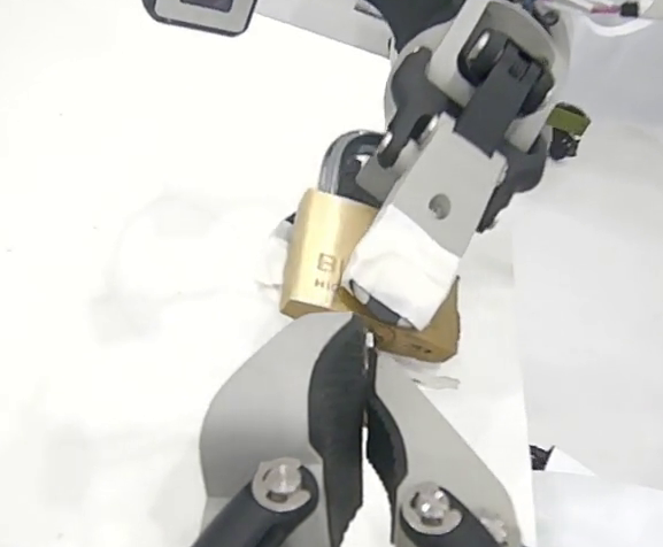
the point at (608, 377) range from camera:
48.7 inches
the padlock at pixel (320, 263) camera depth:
5.1 inches
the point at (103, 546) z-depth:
9.2 inches
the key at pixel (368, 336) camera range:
4.9 inches
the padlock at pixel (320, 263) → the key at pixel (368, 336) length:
0.8 inches
